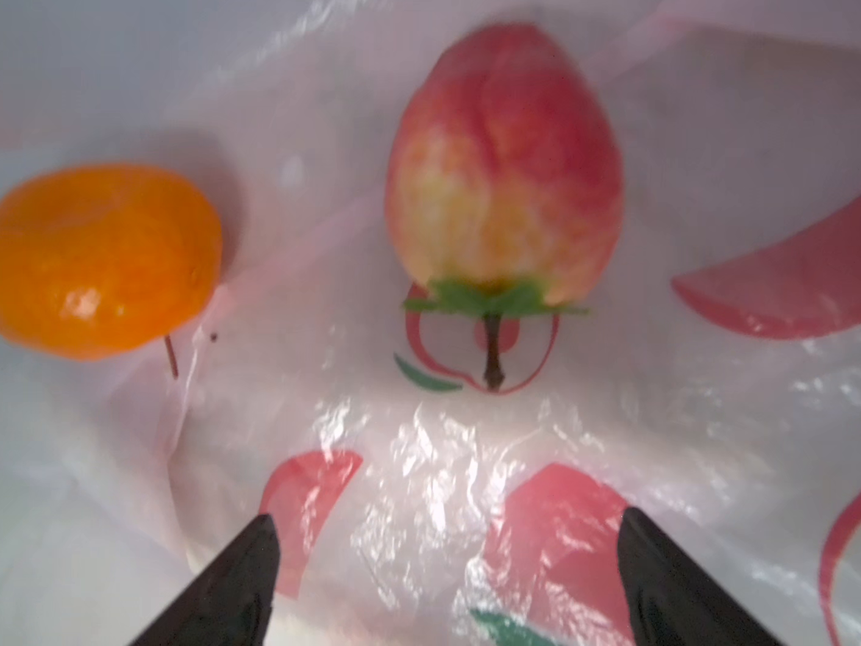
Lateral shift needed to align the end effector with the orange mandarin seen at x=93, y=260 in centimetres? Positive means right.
-9.6
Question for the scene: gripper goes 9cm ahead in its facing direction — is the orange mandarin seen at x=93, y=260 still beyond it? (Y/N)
N
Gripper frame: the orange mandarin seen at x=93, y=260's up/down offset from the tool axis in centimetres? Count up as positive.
4.4
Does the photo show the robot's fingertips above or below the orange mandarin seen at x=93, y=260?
below
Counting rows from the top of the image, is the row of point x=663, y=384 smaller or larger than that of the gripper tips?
smaller
